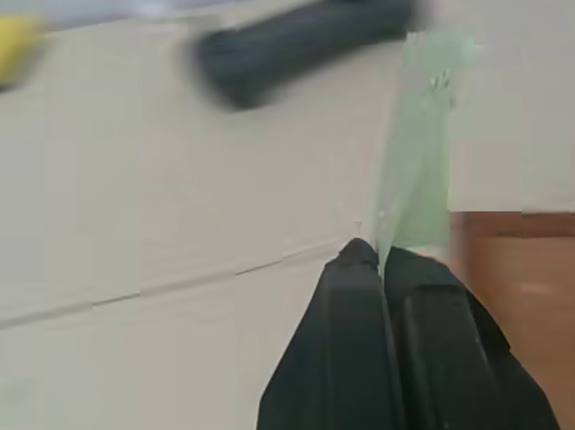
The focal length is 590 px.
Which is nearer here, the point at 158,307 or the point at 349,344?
the point at 349,344

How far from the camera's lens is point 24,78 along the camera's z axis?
1.638 feet

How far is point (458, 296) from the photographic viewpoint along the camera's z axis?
0.238 feet

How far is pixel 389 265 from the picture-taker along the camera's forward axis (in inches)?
3.36

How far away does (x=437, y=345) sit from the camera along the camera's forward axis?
2.55 inches

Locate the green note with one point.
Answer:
(420, 146)

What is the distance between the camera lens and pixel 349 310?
70mm

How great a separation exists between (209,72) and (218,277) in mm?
174

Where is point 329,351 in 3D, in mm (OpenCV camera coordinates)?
(5, 15, 65)

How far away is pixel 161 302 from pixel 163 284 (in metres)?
0.01

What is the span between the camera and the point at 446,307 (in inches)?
2.78

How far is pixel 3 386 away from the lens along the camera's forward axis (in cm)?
26.6

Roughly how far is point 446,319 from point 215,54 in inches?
14.69

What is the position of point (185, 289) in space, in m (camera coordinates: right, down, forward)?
(-0.050, 0.037, 0.295)

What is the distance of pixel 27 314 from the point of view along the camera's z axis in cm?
29.5
